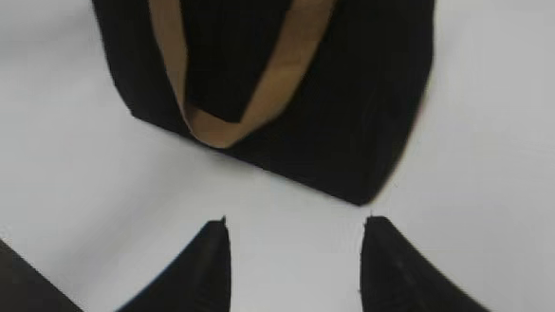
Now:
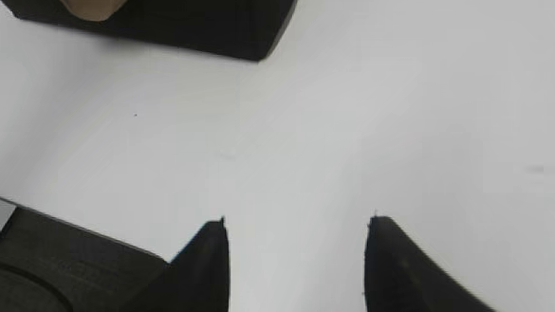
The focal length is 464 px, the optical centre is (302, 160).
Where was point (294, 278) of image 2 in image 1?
out of view
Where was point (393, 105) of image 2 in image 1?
out of view
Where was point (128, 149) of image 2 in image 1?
hidden
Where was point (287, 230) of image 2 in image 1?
out of view
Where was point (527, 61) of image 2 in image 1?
out of view
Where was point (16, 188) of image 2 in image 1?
[88, 294]
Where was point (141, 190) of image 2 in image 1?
out of view
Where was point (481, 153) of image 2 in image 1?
out of view
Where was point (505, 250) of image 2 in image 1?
out of view
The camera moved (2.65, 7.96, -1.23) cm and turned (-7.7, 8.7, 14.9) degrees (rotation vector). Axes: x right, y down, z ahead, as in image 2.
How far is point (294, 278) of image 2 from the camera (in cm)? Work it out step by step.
Match in image 1: out of view, so can't triangulate
Depth by eye: about 31.8 cm
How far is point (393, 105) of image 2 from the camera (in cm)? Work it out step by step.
Match in image 1: out of view, so can't triangulate
Depth by eye: about 36.8 cm
